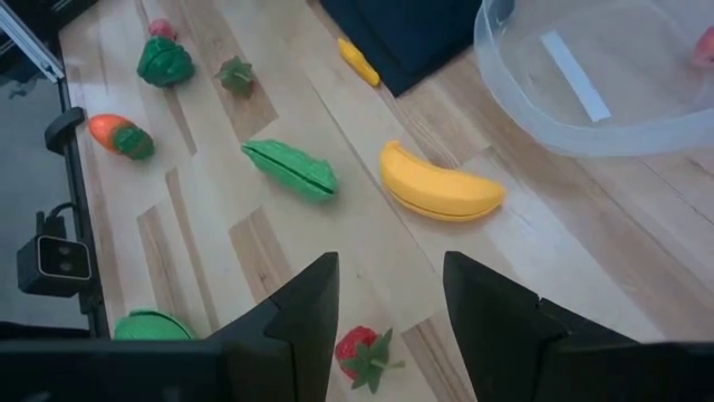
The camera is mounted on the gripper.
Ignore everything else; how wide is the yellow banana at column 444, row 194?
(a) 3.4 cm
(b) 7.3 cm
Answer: a
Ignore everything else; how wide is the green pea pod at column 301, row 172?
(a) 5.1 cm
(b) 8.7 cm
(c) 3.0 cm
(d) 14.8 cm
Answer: c
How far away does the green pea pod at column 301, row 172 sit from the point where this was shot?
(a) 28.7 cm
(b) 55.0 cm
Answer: a
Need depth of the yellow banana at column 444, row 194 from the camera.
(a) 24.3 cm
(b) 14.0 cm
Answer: a
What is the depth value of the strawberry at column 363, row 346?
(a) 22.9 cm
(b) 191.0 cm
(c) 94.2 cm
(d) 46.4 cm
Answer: a
